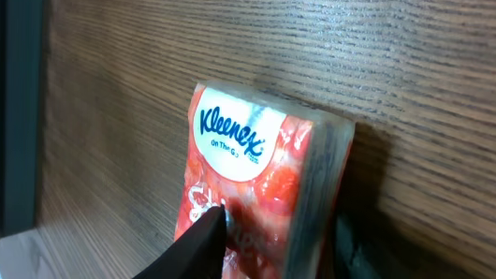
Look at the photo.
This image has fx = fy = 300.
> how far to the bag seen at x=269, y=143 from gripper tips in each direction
0.2 centimetres to the left, then 2.9 centimetres up, then 0.1 centimetres back
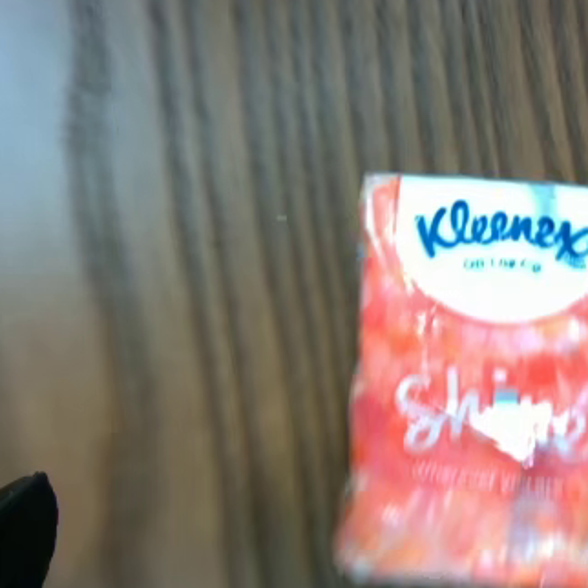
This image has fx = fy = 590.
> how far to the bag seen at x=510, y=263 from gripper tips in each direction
3.0 centimetres to the right, then 3.2 centimetres up, then 2.5 centimetres forward
